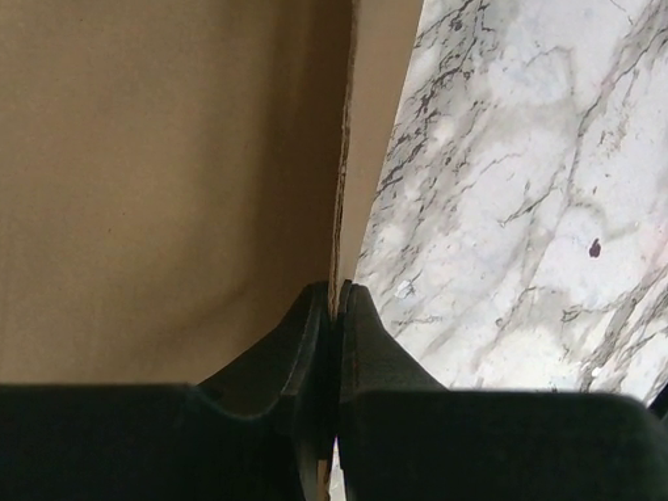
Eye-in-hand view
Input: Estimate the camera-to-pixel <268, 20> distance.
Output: Approx. 13.5 centimeters
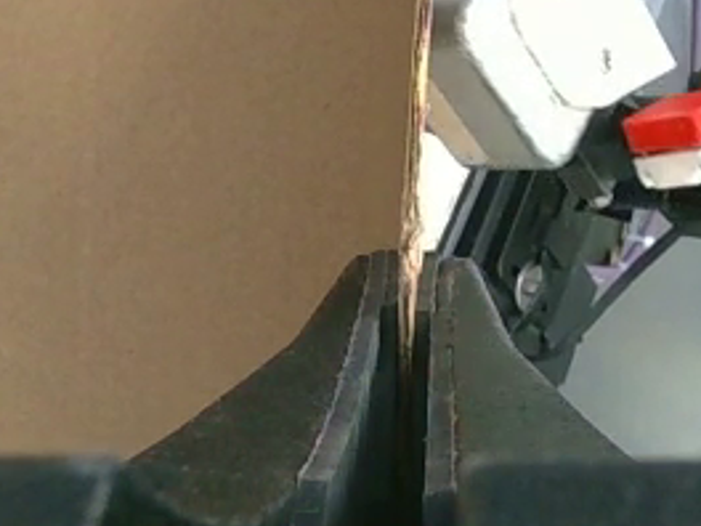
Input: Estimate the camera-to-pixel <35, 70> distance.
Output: Approx. 17.2 centimeters
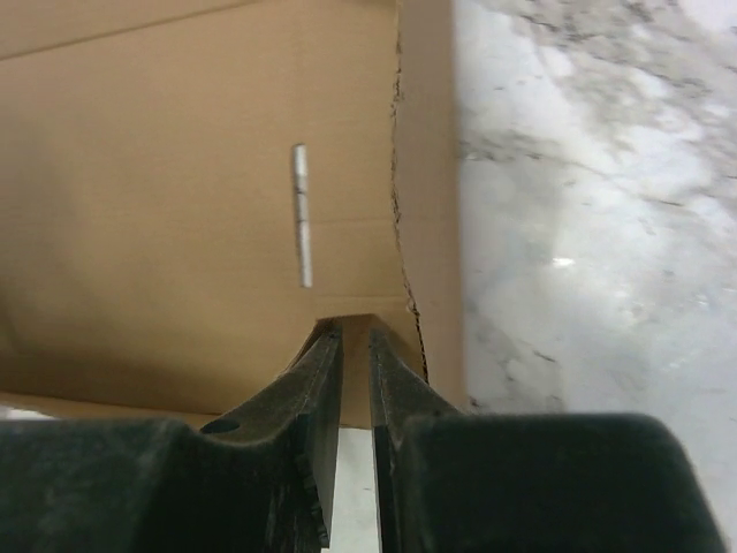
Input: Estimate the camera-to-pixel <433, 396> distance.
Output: Approx. 8.8 centimeters
